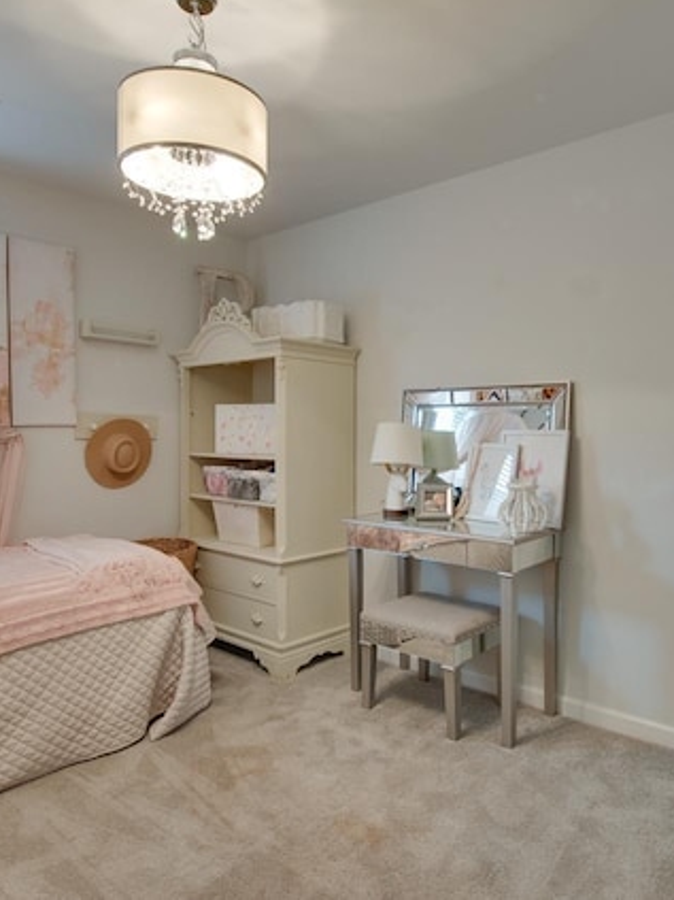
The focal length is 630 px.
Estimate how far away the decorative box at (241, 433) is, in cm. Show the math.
Endpoints: (214, 429), (276, 429)
Real span ≈ 33.2 cm
Apparent span = 276 - 214 = 62 px
Depth = focal length * real span / apparent span = 630 * 33.2 / 62 = 337.4 cm
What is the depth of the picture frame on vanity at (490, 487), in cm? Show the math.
Endpoints: (499, 442), (482, 522)
Real span ≈ 35.7 cm
Apparent span = sqrt((499 - 482)^2 + (522 - 442)^2) = 82 px
Depth = focal length * real span / apparent span = 630 * 35.7 / 82 = 274.3 cm
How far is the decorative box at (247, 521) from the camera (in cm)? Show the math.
Endpoints: (214, 521), (274, 528)
Real span ≈ 32.2 cm
Apparent span = sqrt((274 - 214)^2 + (528 - 521)^2) = 60 px
Depth = focal length * real span / apparent span = 630 * 32.2 / 60 = 338.1 cm
